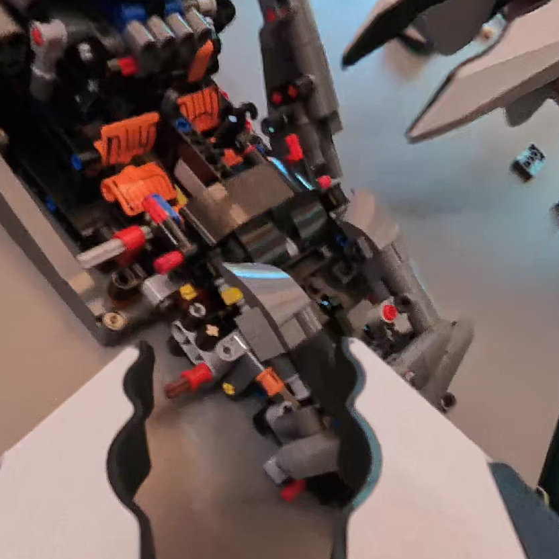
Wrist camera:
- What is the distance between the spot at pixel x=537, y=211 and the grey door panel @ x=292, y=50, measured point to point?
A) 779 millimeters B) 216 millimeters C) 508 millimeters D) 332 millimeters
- B) 216 millimeters
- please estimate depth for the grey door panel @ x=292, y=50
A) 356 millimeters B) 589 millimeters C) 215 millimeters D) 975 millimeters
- C) 215 millimeters
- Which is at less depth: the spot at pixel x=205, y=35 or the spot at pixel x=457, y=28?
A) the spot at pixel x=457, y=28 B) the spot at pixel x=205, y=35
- B) the spot at pixel x=205, y=35
